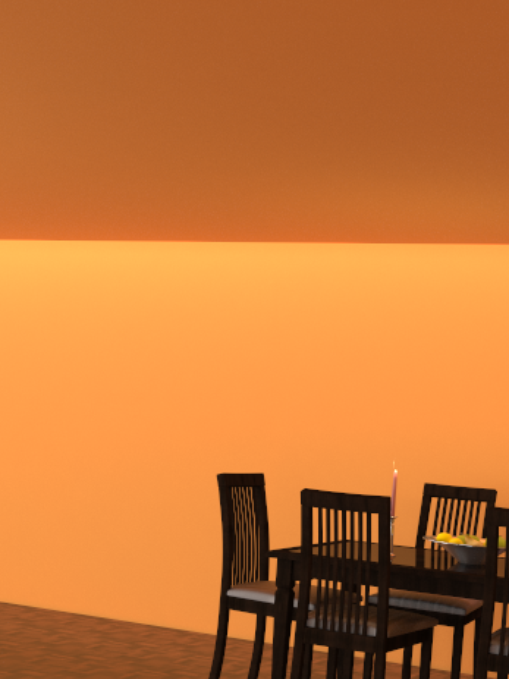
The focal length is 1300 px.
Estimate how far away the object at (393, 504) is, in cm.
432.2
